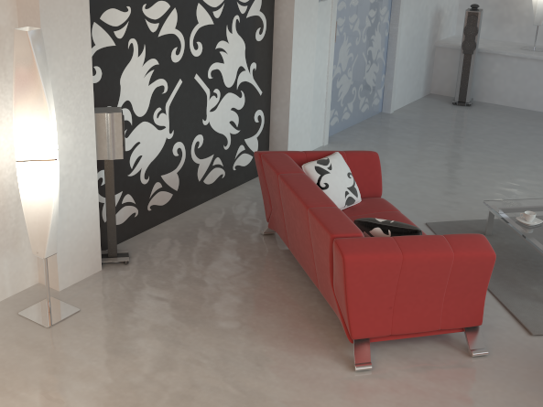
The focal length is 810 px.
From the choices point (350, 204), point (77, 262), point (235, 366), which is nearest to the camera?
point (235, 366)

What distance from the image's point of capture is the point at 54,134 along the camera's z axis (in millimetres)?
4504

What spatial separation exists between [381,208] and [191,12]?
2.03 metres

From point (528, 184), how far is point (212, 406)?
14.3 feet

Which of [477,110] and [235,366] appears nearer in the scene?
[235,366]

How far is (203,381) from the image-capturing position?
442 centimetres

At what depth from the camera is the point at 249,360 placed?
4631mm

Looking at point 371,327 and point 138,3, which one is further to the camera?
point 138,3

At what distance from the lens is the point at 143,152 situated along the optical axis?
19.6 ft

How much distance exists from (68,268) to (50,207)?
0.76 m

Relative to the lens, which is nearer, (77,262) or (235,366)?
(235,366)

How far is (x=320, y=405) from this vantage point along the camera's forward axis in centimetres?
427

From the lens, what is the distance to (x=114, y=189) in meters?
5.81

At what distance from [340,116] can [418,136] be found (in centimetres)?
84

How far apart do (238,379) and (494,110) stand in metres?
6.36

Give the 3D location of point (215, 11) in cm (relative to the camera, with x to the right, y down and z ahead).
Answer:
(-44, -150, 631)

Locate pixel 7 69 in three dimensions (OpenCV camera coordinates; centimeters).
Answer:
(-157, -80, 473)

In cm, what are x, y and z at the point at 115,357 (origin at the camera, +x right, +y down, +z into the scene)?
(-89, 88, 459)

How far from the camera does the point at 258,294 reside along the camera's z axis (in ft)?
17.6

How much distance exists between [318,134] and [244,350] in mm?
3861

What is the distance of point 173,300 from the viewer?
524 centimetres

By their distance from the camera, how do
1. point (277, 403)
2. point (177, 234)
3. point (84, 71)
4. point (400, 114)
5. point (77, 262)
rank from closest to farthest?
point (277, 403)
point (84, 71)
point (77, 262)
point (177, 234)
point (400, 114)

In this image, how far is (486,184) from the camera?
745 cm
